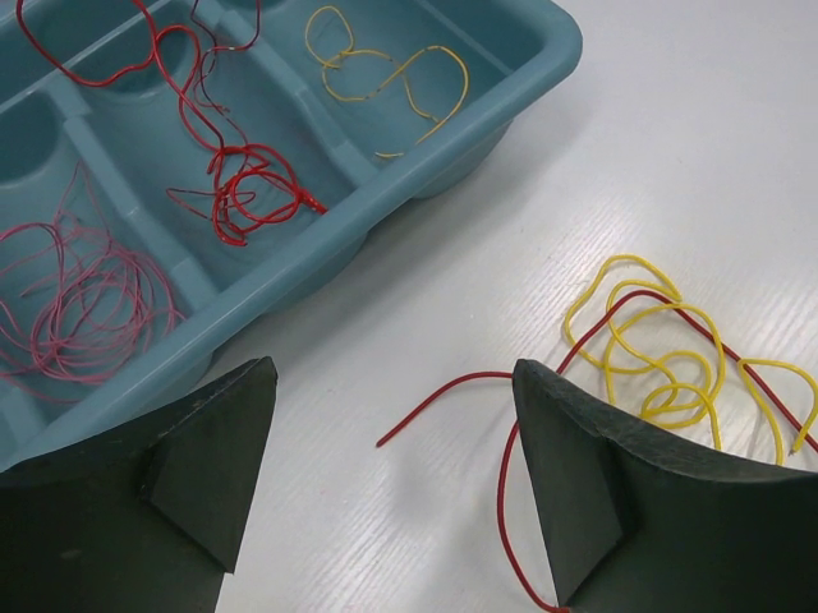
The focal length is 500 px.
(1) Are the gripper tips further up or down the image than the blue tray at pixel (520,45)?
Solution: down
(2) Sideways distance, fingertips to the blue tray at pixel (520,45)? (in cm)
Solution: 7.1 centimetres right
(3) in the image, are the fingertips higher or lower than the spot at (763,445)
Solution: higher
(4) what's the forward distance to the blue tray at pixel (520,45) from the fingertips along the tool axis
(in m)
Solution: 0.227 metres
